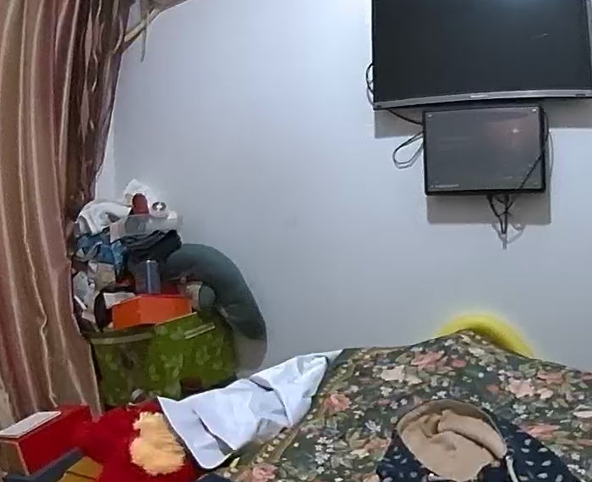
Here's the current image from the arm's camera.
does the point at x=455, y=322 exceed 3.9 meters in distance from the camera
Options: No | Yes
No
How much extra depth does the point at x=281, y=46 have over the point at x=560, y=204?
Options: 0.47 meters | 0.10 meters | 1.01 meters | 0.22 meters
0.47 meters
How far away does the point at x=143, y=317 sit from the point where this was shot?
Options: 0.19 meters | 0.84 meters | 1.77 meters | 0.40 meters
1.77 meters
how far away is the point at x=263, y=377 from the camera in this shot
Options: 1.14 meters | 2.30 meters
1.14 meters
